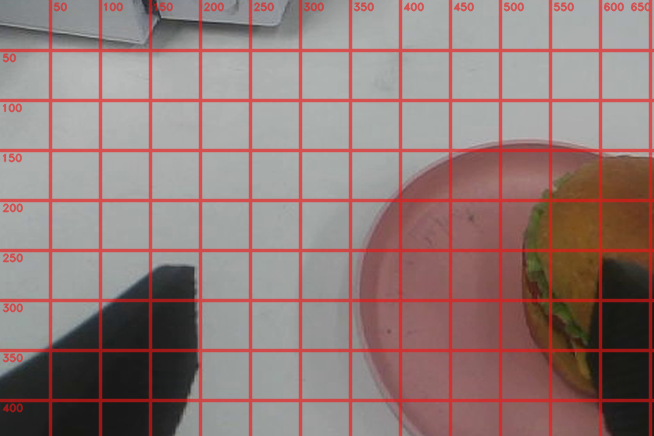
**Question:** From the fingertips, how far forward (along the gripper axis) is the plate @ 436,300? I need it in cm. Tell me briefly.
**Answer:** Roughly 23.1 cm ahead of the tips.

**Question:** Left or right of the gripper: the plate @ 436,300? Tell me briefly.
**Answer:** Hmm, right.

